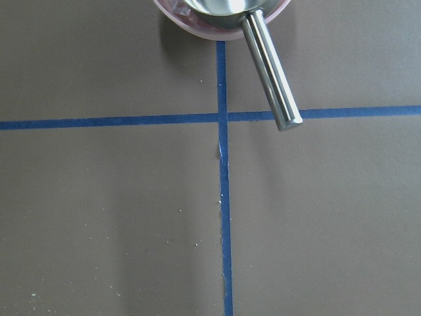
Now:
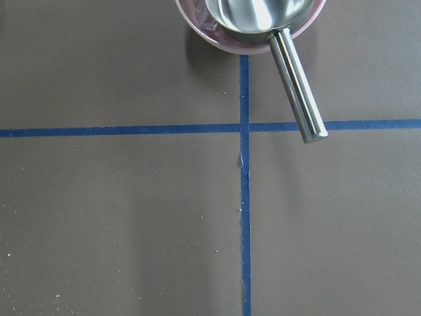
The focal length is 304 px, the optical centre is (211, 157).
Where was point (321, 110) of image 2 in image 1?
[300, 98]
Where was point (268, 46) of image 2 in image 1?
[241, 30]
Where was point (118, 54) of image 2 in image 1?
[89, 43]
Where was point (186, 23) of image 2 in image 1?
[157, 8]
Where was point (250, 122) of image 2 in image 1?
[228, 111]
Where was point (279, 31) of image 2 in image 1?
[251, 14]
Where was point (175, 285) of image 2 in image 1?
[155, 280]
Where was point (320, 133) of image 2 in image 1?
[295, 120]
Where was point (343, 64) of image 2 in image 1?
[322, 50]
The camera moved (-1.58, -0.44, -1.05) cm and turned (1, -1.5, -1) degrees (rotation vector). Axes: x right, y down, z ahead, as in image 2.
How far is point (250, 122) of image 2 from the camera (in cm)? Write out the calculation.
Same point in image 1: (228, 111)
Lens distortion: small
Without the rotation = (228, 111) rotated by (-1, 1.5, 1) degrees = (237, 117)
Parallax in x = 237 − 250 = -13 px
Pixels from centre = 237 − 211 = 26 px
Depth = (focal length × move right − pixels from centre × move ahead) / parallax = (304 × (-1.58) − 26 × (-1.05)) / (-13) = (-480.32 − (-27.3)) / (-13) = -453.02 / (-13) = 34.8 cm
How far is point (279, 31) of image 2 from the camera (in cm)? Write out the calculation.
Same point in image 1: (251, 14)
Lens distortion: small
Without the rotation = (251, 14) rotated by (-1, 1.5, 1) degrees = (261, 21)
Parallax in x = 261 − 279 = -18 px
Pixels from centre = 261 − 211 = 50 px
Depth = (focal length × move right − pixels from centre × move ahead) / parallax = (304 × (-1.58) − 50 × (-1.05)) / (-18) = (-480.32 − (-52.5)) / (-18) = -427.82 / (-18) = 23.8 cm
